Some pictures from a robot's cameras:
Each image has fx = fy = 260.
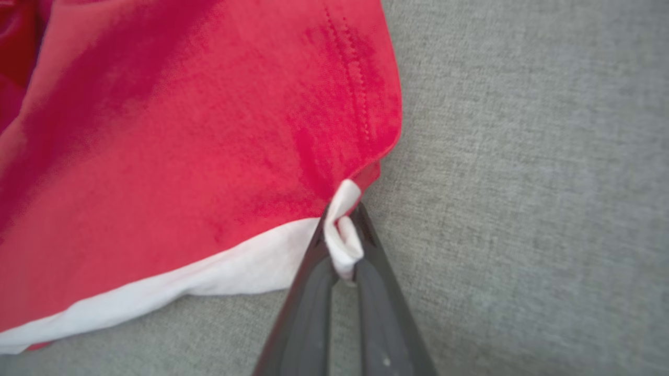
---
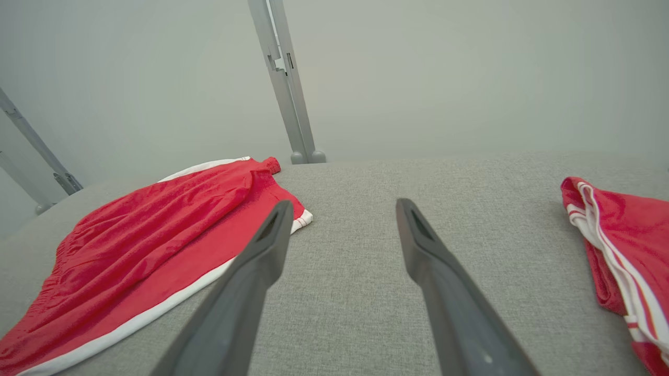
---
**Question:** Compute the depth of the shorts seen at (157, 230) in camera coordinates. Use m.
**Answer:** Its depth is about 0.330 m.

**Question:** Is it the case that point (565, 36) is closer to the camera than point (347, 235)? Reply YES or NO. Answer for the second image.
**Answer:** NO

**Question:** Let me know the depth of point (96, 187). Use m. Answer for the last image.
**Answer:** Around 0.543 m.

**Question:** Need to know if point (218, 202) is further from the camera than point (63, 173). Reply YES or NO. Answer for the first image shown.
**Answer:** NO

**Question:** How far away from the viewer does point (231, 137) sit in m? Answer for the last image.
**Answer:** That's 0.779 m.

